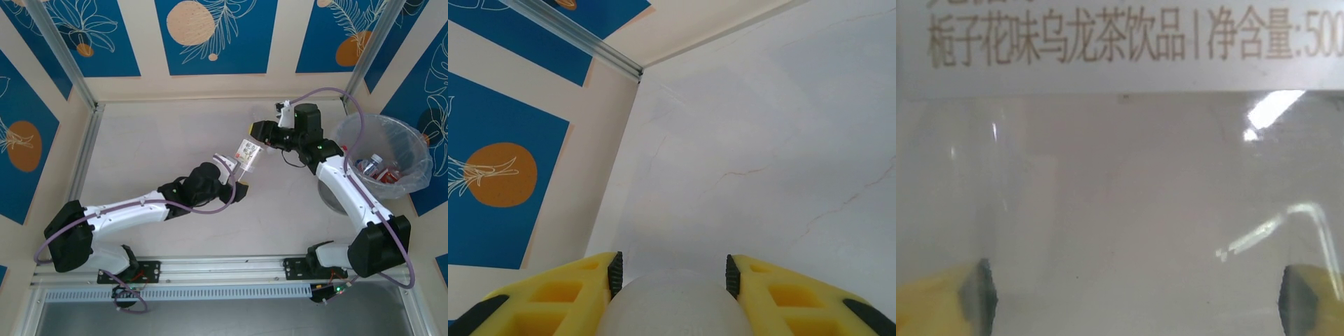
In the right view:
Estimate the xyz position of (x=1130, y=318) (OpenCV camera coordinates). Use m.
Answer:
(0.007, 0.094, 0.261)

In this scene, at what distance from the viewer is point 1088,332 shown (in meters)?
0.252

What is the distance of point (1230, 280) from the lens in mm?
284

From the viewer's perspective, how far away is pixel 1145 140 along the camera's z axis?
0.325 meters

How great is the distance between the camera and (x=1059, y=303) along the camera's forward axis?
25.7 cm

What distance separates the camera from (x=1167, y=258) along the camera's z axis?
0.928 ft

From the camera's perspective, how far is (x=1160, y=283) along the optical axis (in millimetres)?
274

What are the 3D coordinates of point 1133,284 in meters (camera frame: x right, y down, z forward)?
(0.009, 0.076, 0.271)

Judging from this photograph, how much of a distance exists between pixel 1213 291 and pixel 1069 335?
0.325 ft

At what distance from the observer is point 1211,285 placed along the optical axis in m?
0.280

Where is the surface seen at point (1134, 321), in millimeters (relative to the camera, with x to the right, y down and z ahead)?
(9, 96, 260)

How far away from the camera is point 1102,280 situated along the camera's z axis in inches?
10.55

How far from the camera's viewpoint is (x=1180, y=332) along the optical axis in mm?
262
